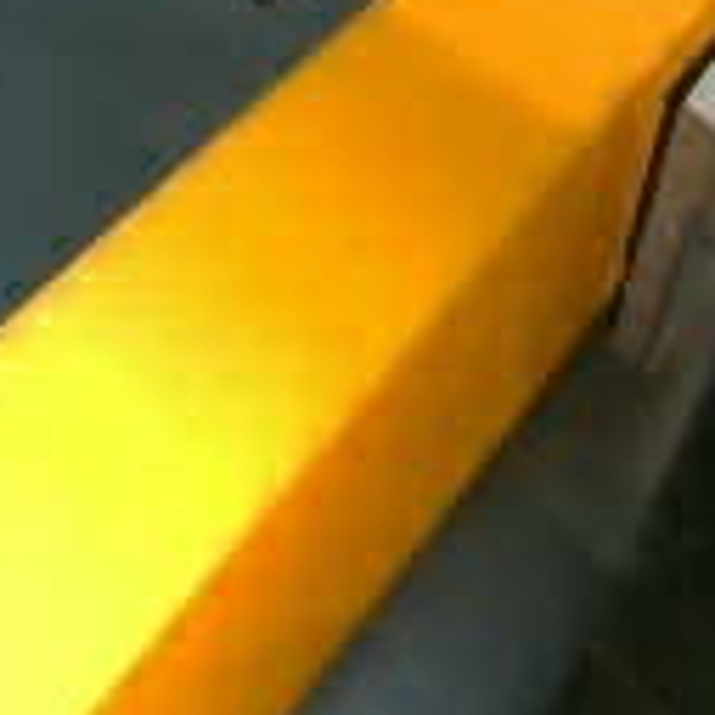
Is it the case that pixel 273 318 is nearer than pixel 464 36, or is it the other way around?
pixel 273 318

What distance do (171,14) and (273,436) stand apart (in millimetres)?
119

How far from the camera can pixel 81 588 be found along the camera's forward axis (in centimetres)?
8.8

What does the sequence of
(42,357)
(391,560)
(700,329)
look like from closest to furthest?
(42,357) → (391,560) → (700,329)

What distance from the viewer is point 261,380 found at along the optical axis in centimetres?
9.8

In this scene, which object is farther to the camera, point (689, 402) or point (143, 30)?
point (143, 30)

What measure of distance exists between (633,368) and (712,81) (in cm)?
4.2

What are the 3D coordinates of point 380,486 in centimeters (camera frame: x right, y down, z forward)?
(0.3, 1.2, 10.8)

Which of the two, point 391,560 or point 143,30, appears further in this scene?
point 143,30

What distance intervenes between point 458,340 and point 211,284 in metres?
0.030

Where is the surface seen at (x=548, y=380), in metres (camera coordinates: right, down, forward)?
(0.031, 0.003, 0.140)

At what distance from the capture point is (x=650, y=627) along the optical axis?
108mm

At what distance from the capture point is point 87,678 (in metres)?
0.084

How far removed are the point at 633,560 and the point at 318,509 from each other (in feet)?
0.132

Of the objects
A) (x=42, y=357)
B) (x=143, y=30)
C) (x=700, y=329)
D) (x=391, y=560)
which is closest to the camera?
(x=42, y=357)

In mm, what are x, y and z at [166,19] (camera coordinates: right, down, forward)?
(-42, -55, 191)

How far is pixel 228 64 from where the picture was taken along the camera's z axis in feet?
0.598

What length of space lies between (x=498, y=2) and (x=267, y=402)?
0.060 m

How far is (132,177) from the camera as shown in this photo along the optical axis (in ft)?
0.552

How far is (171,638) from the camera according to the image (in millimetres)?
87

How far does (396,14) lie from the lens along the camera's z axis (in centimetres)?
12.7

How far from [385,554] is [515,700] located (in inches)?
0.88

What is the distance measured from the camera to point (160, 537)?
0.295ft
